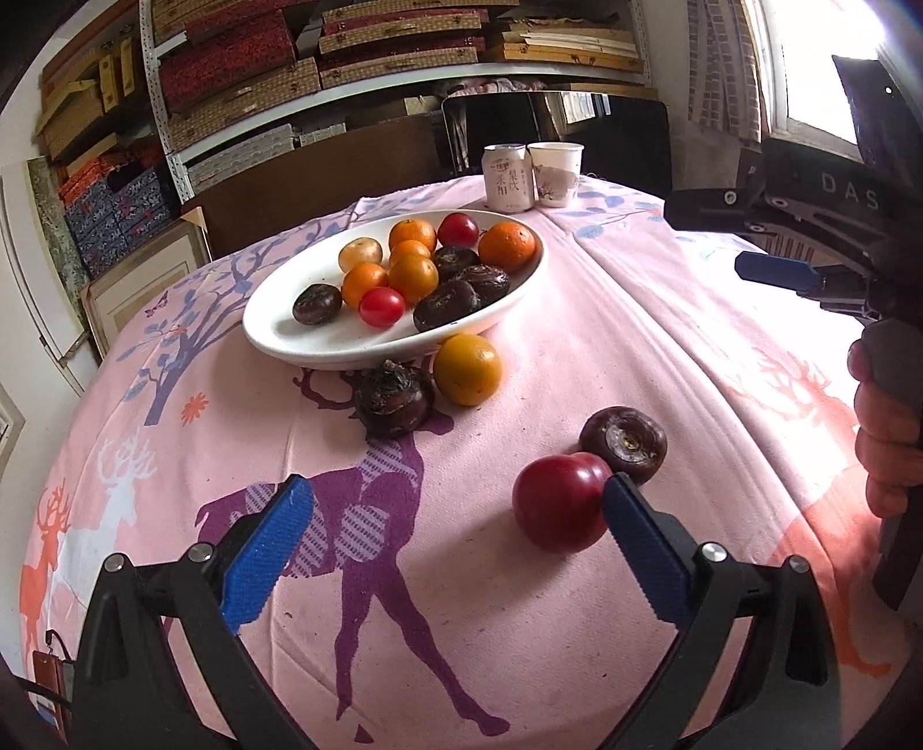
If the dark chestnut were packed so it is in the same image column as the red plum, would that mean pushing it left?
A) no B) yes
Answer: A) no
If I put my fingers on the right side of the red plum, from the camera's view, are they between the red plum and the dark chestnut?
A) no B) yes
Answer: A) no
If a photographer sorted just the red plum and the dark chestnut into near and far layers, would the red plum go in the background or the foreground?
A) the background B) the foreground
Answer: B) the foreground
